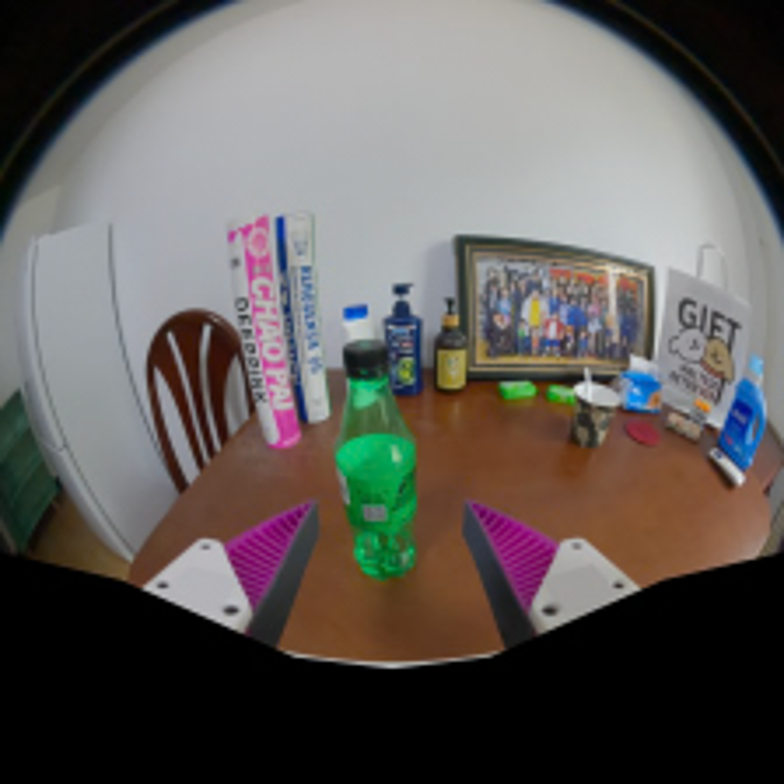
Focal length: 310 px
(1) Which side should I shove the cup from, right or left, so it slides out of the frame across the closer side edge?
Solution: left
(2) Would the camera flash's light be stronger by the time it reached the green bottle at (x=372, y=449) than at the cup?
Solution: yes
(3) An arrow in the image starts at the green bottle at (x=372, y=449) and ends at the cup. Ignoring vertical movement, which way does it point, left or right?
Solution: right
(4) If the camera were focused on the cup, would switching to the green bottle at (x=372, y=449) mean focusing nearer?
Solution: yes
